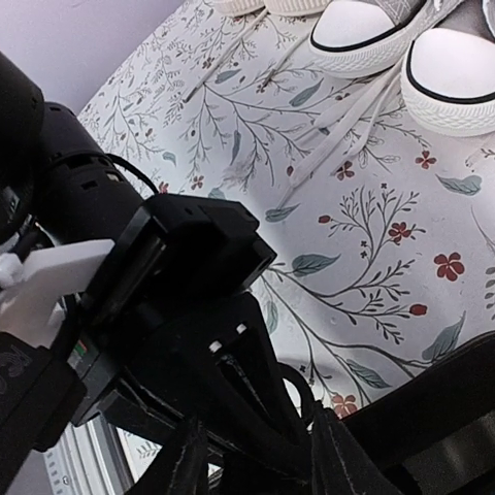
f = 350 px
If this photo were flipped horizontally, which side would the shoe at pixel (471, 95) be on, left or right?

left

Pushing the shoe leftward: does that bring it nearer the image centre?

yes

